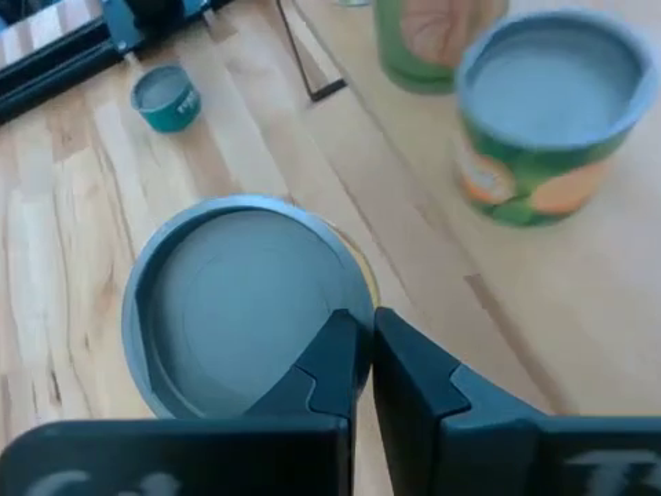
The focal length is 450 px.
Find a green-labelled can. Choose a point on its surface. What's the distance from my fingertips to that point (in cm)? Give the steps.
Where the fingertips would meet: pixel (362, 330), depth ≈ 11.0 cm
Green-labelled can: pixel (557, 73), depth ≈ 16.6 cm
Forward = object depth - fingertip depth = 16.6 - 11.0 = 5.6 cm
Right of the fingertips ≈ 7.9 cm
Down from the fingertips ≈ -8.6 cm
Straight-line distance = √(forward² + right² + down²) = √(5.6² + 7.9² + (-8.6)²) = 13.0 cm
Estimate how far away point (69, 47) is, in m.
0.56
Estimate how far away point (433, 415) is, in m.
0.06
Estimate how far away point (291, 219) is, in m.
0.11
